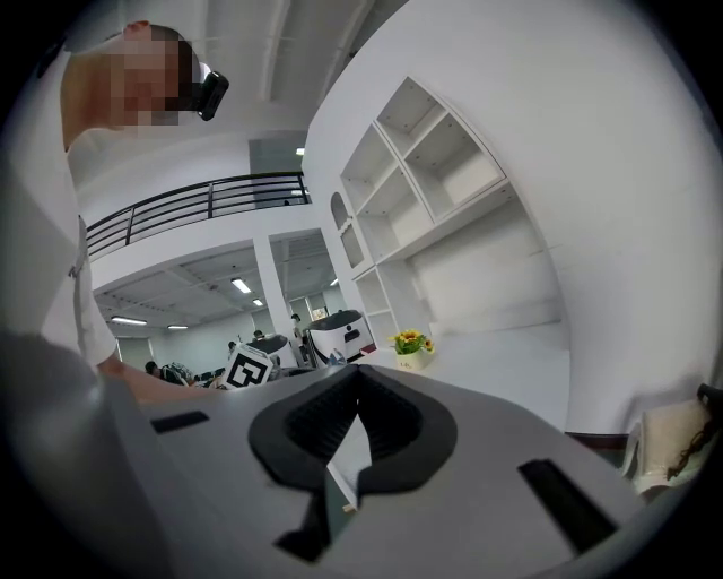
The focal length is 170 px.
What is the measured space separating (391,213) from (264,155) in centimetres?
403.0

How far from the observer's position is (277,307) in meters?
1.966

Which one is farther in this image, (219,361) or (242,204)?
(219,361)

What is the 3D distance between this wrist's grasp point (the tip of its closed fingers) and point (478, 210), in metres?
0.696

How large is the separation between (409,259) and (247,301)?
510.1 cm

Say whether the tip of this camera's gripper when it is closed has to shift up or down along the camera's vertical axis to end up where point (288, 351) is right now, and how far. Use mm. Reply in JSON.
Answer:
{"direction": "down", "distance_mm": 508}

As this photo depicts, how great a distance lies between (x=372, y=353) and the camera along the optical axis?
106.3 centimetres

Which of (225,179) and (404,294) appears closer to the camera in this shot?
(404,294)

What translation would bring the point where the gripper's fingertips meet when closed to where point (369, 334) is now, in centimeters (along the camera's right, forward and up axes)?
(9.5, 155.2, -44.9)

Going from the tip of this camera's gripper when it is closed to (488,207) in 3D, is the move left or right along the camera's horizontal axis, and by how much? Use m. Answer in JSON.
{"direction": "right", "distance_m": 0.485}

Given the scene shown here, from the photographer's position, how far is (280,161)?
3445 mm

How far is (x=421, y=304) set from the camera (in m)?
1.081

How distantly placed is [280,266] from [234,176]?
77.32 inches

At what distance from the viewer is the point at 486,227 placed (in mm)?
634

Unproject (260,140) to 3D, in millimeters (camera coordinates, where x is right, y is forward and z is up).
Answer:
(-2114, 2633, 3006)

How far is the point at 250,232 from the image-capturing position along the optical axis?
1.989 meters

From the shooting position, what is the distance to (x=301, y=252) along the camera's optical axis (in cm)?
339.3

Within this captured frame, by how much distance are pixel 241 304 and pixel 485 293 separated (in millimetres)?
5698

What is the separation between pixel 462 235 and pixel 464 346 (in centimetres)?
51.7

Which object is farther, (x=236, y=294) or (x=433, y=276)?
(x=236, y=294)

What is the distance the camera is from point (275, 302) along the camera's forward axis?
197.1 cm

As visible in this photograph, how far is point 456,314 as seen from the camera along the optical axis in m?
0.868

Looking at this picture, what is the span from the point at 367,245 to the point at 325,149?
1.604 metres

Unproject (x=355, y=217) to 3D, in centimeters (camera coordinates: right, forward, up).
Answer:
(-3.4, 94.9, 38.4)

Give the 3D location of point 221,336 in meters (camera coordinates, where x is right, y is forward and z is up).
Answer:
(-4.305, 4.295, -1.627)

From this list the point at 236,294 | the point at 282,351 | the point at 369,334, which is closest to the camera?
the point at 282,351

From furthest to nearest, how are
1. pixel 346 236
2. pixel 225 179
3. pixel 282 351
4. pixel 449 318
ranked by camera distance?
pixel 225 179 → pixel 282 351 → pixel 346 236 → pixel 449 318
